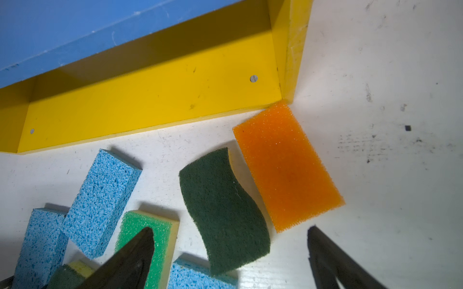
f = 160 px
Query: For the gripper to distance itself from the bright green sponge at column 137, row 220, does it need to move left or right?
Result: right
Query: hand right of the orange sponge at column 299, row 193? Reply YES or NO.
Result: NO
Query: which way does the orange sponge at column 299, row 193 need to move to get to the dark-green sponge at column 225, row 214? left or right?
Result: left
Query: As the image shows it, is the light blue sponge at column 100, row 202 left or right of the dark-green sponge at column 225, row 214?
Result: left
